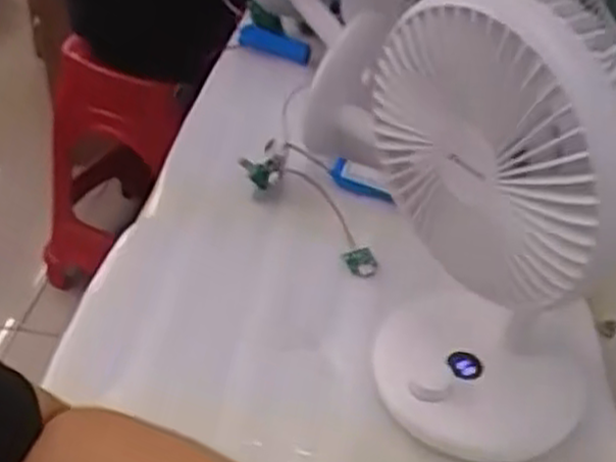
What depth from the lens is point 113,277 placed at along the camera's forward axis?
1.687 ft

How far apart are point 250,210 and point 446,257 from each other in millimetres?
241

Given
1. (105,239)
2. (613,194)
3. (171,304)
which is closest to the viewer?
(613,194)

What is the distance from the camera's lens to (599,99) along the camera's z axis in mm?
292

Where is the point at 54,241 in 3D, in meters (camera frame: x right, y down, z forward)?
(-0.517, 0.021, 1.641)

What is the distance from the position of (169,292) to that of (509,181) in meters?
0.29

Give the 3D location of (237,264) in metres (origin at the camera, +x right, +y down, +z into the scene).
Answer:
(-0.047, 0.022, 0.526)

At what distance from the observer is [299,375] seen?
0.45 m

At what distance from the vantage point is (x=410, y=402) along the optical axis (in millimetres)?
391

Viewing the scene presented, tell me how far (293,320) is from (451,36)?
21.5 cm

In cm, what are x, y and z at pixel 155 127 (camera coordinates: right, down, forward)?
(-25.6, -17.3, 134.4)

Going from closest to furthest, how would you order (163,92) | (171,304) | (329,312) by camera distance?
(329,312), (171,304), (163,92)

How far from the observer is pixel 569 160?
0.26 metres

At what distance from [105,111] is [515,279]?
1235 millimetres

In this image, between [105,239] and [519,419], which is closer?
[519,419]

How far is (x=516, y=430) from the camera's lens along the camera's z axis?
15.36 inches

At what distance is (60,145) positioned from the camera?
5.097ft

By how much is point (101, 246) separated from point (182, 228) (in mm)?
1073

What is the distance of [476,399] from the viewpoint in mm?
402

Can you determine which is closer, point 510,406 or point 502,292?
point 502,292

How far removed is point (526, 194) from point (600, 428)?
0.560ft

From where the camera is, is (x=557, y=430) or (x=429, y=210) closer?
(x=429, y=210)

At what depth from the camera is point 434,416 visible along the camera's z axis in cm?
38.7
